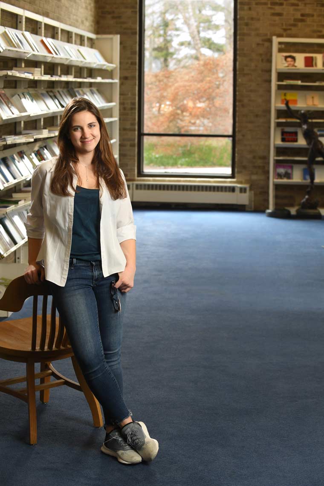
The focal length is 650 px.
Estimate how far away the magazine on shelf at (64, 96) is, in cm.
733.2
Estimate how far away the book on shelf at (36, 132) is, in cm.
620.7
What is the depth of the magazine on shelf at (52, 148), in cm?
682.8
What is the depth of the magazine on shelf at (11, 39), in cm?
547.3
